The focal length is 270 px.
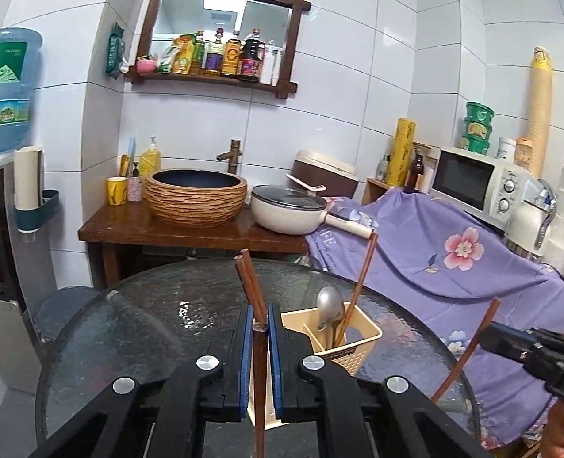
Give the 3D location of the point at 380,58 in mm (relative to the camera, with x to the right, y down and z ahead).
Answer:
(555, -935, 1203)

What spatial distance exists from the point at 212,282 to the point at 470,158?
1.06m

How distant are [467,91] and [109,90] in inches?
63.06

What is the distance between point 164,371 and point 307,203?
737 mm

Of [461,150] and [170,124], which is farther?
[170,124]

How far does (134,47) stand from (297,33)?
74.6 centimetres

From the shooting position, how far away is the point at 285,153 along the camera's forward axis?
1279mm

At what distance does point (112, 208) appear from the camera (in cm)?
92.2

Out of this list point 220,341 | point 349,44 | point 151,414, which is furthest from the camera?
point 349,44

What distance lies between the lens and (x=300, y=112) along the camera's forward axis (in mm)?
1222

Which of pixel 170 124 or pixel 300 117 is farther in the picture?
pixel 300 117

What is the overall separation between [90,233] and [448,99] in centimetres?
163.2

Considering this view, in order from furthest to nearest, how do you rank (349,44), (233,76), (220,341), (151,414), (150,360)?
1. (349,44)
2. (233,76)
3. (150,360)
4. (220,341)
5. (151,414)

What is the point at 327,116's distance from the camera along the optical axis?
4.148ft

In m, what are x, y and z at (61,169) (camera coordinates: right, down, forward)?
(-0.722, -0.208, 0.665)

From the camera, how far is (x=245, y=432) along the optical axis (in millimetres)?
280

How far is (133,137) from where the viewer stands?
3.360 feet

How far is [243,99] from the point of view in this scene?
113.3 cm

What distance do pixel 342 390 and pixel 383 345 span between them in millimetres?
511

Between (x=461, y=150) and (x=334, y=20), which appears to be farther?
(x=334, y=20)

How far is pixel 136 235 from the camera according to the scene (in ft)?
2.52

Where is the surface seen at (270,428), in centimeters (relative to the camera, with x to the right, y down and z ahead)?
(-1.1, 26.5, 29.0)

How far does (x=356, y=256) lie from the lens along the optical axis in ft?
3.06
